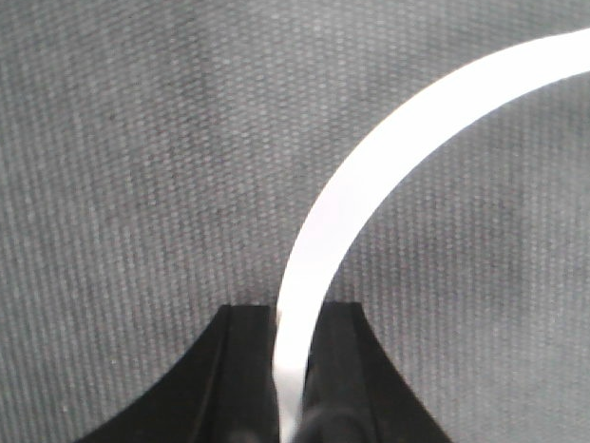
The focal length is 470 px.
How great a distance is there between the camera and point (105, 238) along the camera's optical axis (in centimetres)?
12.3

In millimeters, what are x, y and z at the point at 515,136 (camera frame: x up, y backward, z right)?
(21, -115, 53)

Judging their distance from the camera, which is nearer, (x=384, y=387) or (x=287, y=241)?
(x=384, y=387)

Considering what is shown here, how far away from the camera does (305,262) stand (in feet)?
0.341

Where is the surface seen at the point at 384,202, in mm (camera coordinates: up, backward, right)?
(5, -116, 22)

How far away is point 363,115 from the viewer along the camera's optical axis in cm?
11.4

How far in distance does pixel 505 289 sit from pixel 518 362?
0.83 inches

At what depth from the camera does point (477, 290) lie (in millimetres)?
123

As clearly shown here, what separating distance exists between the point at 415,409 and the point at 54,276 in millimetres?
96

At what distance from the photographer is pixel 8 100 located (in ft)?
0.371

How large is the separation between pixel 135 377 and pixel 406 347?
0.073 m

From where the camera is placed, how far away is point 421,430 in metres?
0.074

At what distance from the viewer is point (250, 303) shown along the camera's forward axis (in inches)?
4.79

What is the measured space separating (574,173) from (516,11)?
41mm

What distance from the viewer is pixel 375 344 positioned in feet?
0.315

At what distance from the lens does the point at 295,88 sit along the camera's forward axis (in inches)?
4.56

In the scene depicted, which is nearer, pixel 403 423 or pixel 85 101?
pixel 403 423

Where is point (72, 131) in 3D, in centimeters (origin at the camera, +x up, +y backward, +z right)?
(2.3, -11.8, -5.6)

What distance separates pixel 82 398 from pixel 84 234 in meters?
0.045

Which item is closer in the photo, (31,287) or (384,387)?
(384,387)
